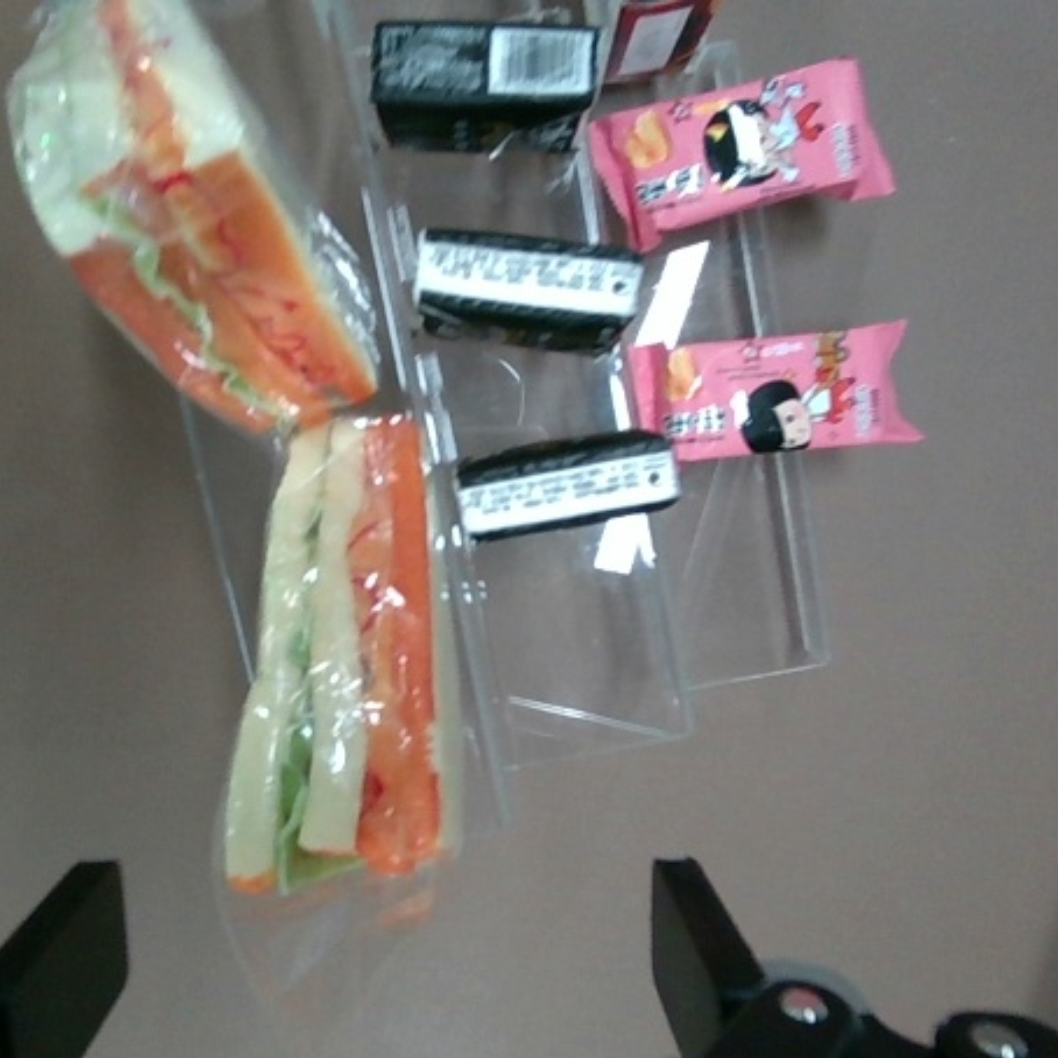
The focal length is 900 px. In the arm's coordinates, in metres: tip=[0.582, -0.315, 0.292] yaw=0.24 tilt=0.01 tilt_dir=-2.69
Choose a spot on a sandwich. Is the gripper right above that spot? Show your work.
Sandwich: at (346, 665)
Spot straight below the gripper: (416, 750)
Offset right in the picture ≈ -0.018 m
Offset up in the picture ≈ 0.018 m
Picture right, in the arm's axes = (cos(yaw), sin(yaw)) = (cos(0.24), sin(0.24)) = (0.971, 0.238)
Picture up, in the arm's axes = (-sin(yaw), cos(yaw)) = (-0.238, 0.971)
Move = offset right * picture right + offset up * picture up = -0.018 * (0.971, 0.238) + 0.018 * (-0.238, 0.971) = (-0.022, 0.013) m
New position = tip + move = (0.582, -0.315) + (-0.022, 0.013) = (0.560, -0.302) m
Length of the move = sqrt((-0.022)^2 + 0.013^2) = 0.026 m
Lined up (within 0.02 m)? 0.026 >= 0.02, so no
